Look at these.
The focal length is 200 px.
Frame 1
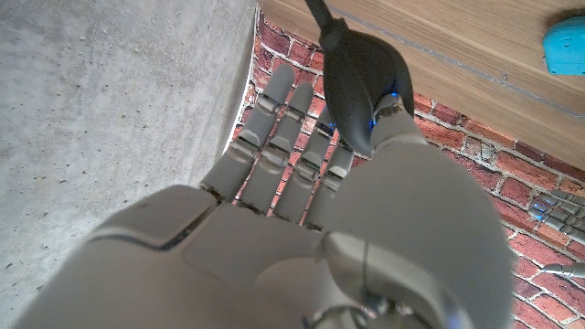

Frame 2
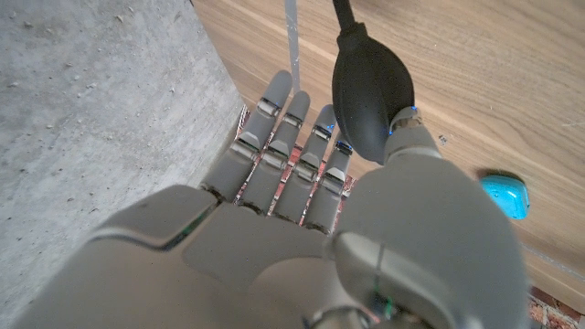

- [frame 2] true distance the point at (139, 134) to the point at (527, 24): 22 inches
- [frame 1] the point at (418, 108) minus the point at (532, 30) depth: 17 inches
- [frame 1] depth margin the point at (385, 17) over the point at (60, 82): 5 inches
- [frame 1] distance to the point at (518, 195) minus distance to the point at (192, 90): 5 inches
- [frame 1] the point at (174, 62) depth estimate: 17 inches
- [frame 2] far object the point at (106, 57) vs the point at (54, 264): the point at (54, 264)
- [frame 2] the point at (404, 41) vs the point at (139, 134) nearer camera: the point at (404, 41)
